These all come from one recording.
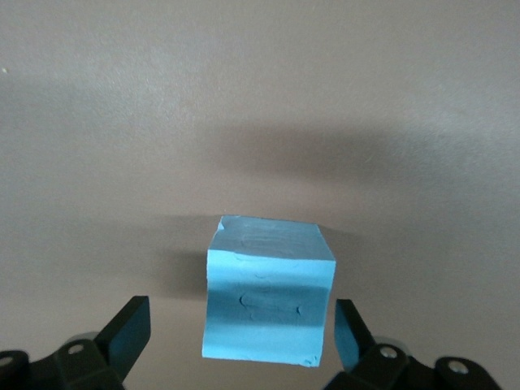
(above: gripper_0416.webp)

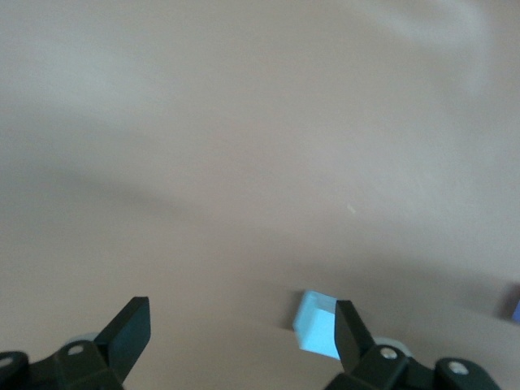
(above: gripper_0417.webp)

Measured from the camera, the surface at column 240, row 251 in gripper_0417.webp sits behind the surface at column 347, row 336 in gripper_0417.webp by 12.5 in.
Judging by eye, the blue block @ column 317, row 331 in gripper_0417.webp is 16.2 in from the camera.
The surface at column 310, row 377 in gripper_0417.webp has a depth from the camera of 18.7 in.
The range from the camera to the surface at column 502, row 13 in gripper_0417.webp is 16.3 in.
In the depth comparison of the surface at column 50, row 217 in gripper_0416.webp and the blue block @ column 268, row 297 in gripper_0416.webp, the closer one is the blue block @ column 268, row 297 in gripper_0416.webp.
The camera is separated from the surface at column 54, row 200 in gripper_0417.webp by 16.6 in.
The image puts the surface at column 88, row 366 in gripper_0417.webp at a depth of 3.7 in.
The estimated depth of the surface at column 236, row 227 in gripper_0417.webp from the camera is 17.3 in.
